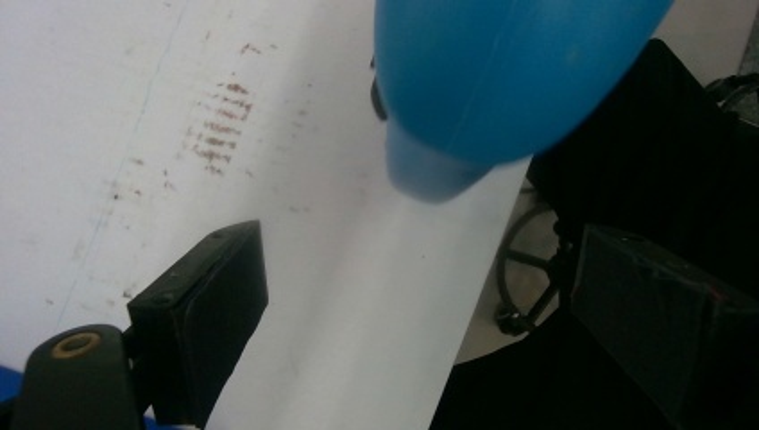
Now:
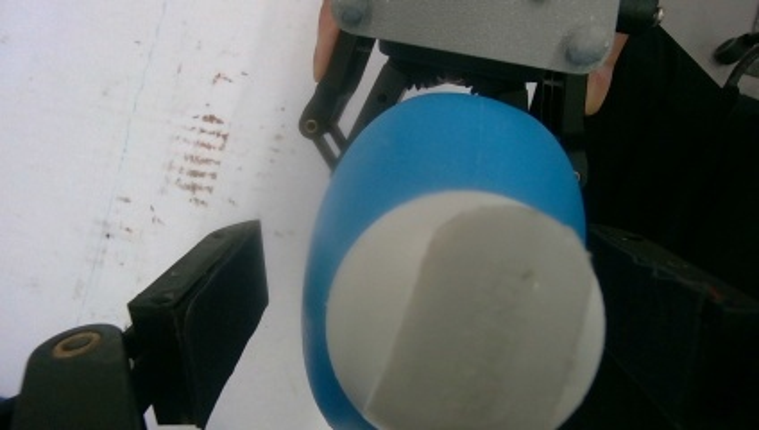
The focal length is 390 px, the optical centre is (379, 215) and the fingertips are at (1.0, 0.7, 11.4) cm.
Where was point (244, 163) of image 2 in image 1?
[265, 136]
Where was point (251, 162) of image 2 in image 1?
[272, 135]
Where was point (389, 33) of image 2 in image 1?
out of view
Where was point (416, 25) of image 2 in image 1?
out of view
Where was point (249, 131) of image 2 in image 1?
[273, 104]
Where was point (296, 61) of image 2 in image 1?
[327, 39]
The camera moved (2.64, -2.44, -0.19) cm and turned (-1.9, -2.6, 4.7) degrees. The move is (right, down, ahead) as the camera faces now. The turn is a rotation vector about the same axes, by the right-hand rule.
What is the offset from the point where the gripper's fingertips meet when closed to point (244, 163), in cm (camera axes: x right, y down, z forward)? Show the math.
Match in image 1: (265, 136)
Lens distortion: small
Without the rotation = (265, 136) rotated by (1.9, 2.6, -4.7) degrees = (277, 132)
Shift in x = 277 - 244 = 33 px
Pixels from centre = 277 - 379 = -102 px
Depth = (focal length * move right - pixels from centre * move ahead) / shift = (390 * 2.64 - (-102) * (-0.19)) / 33 = (1029.6 - 19.38) / 33 = 1010.22 / 33 = 30.6 cm
Right of the camera = (x - centre x) * depth / focal length = (244 - 379) * 30.6 / 390 = -10.6 cm
Down from the camera = (y - centre y) * depth / focal length = (163 - 215) * 30.6 / 390 = -4.1 cm
From the fingertips = (right, down, depth) - fingertips = (-10.6, -4.1, 30.6) - (1.0, 0.7, 11.4) = (-11.6, -4.8, 19.2) cm
If I closed now, would that point be between the fingertips? no
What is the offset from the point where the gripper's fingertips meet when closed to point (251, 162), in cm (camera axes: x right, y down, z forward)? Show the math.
Match in image 1: (272, 135)
Lens distortion: small
Without the rotation = (272, 135) rotated by (1.9, 2.6, -4.7) degrees = (283, 131)
Shift in x = 283 - 251 = 32 px
Pixels from centre = 283 - 379 = -96 px
Depth = (focal length * move right - pixels from centre * move ahead) / shift = (390 * 2.64 - (-96) * (-0.19)) / 32 = (1029.6 - 18.24) / 32 = 1011.36 / 32 = 31.6 cm
Right of the camera = (x - centre x) * depth / focal length = (251 - 379) * 31.6 / 390 = -10.4 cm
Down from the camera = (y - centre y) * depth / focal length = (162 - 215) * 31.6 / 390 = -4.3 cm
From the fingertips = (right, down, depth) - fingertips = (-10.4, -4.3, 31.6) - (1.0, 0.7, 11.4) = (-11.4, -5.0, 20.2) cm
If I closed now, would that point be between the fingertips? no
